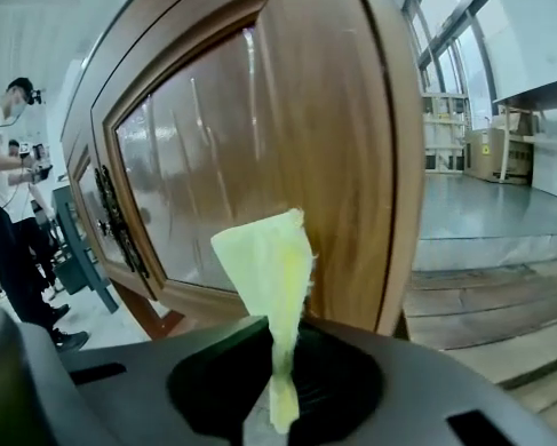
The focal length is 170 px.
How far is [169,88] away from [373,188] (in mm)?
139

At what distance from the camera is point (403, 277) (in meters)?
0.07

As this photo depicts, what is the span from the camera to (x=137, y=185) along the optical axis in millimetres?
138

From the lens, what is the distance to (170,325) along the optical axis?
460mm

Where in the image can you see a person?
[5,164]

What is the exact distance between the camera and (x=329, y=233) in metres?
0.08

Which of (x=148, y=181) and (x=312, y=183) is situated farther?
(x=148, y=181)

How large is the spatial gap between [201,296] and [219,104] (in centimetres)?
16.3

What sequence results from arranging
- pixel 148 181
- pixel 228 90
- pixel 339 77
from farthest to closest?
pixel 148 181 → pixel 228 90 → pixel 339 77

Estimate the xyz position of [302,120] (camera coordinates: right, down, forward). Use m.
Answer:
(0.010, -0.045, 0.069)

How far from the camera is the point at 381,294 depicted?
8.3 cm

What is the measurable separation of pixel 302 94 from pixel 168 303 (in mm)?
254

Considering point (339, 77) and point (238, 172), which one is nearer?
point (339, 77)

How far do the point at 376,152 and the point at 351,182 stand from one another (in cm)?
1.6

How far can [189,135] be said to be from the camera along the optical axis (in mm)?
98

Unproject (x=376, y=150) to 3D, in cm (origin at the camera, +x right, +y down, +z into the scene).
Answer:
(3.9, -2.9, 6.1)

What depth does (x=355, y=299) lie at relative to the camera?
0.09 metres

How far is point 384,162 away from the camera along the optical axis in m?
0.06
